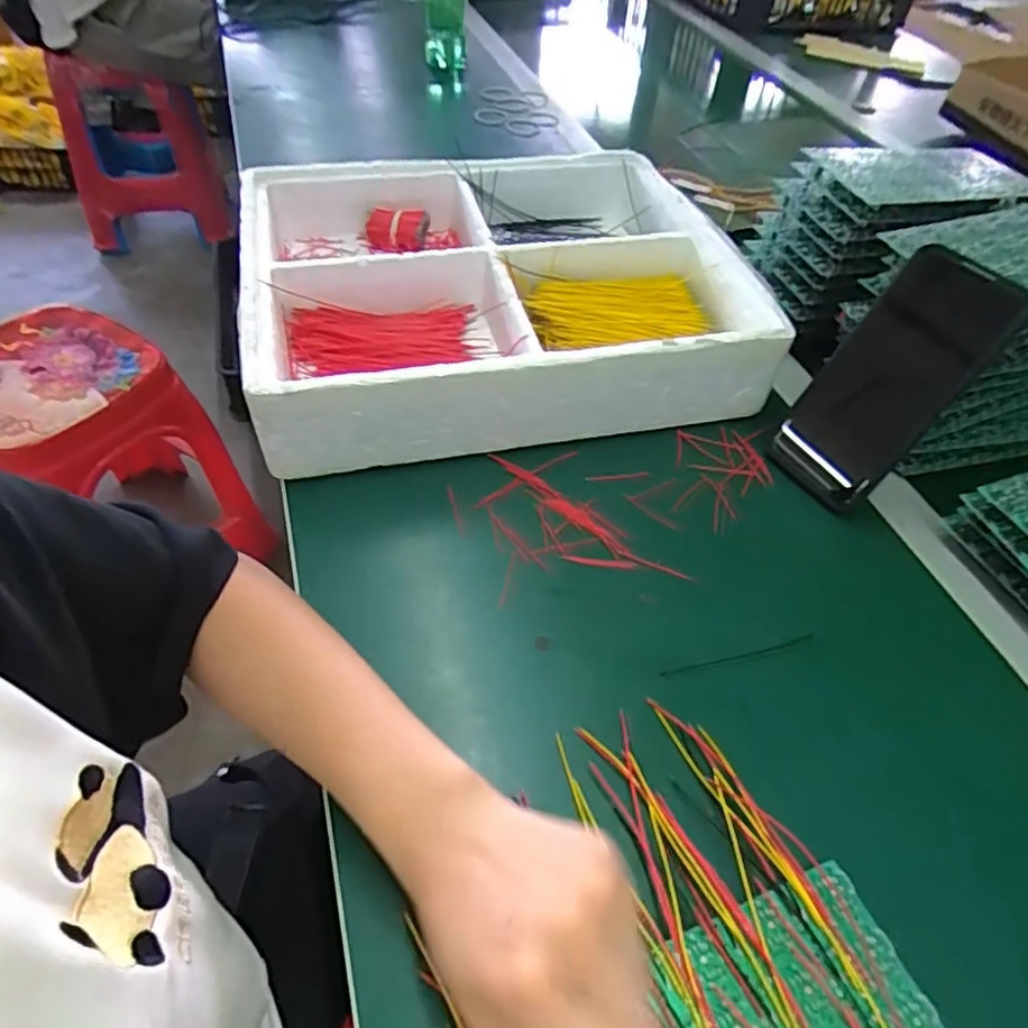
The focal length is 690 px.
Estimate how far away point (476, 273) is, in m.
0.537
